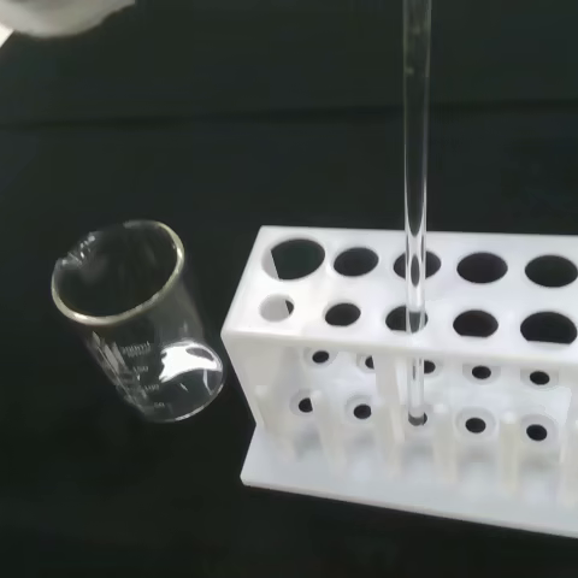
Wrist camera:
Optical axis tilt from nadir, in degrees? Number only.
43
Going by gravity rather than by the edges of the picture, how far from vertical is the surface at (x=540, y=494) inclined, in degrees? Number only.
83
